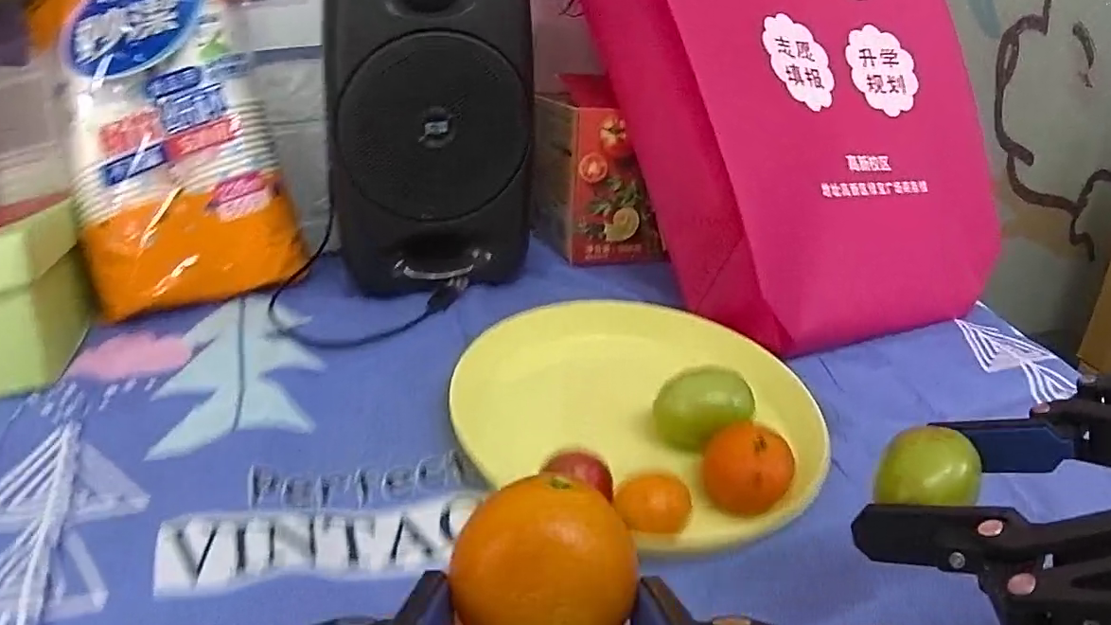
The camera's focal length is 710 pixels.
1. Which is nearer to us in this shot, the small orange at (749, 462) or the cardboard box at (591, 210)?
The small orange is nearer.
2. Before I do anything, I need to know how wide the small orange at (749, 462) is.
Looks like 4.0 centimetres.
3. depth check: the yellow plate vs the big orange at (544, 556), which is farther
The yellow plate is further away.
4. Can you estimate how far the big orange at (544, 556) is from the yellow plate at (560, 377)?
My estimate is 24.7 centimetres.
